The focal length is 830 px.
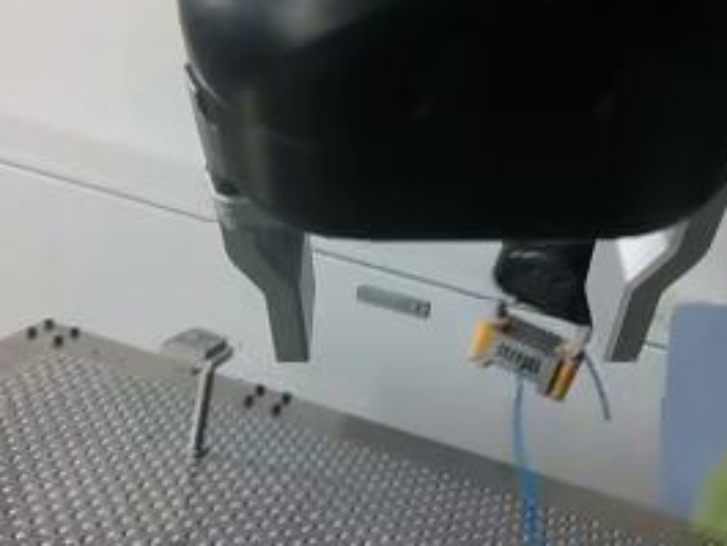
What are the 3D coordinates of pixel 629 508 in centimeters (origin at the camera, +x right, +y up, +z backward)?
(25.8, -22.9, -79.3)

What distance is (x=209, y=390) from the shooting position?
2.331 ft

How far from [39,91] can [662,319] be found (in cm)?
120.0

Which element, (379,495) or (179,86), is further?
(179,86)

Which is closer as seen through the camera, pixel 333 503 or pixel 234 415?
pixel 333 503

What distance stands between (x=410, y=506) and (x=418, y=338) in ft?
1.96

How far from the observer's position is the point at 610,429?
1.25 metres

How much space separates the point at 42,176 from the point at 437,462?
93.7cm

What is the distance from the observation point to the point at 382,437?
0.83 meters

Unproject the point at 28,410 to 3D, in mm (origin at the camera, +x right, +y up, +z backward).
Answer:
(-293, -121, -738)

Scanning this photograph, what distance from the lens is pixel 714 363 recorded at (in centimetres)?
114.2

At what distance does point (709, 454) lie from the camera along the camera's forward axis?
3.347 ft

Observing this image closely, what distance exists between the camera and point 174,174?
61.12 inches

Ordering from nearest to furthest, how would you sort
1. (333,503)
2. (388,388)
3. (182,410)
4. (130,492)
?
1. (130,492)
2. (333,503)
3. (182,410)
4. (388,388)

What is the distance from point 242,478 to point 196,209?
2.463 feet

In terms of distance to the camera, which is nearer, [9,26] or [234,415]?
[234,415]

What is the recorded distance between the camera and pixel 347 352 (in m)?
1.34

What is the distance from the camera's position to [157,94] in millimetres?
1565

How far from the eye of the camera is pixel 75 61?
1.58 metres

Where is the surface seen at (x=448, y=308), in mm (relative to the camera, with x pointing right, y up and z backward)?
(132, -55, -1285)

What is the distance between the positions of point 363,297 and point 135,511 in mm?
722

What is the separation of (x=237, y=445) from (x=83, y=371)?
0.19 metres

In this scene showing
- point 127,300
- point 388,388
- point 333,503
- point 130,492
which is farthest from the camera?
point 127,300
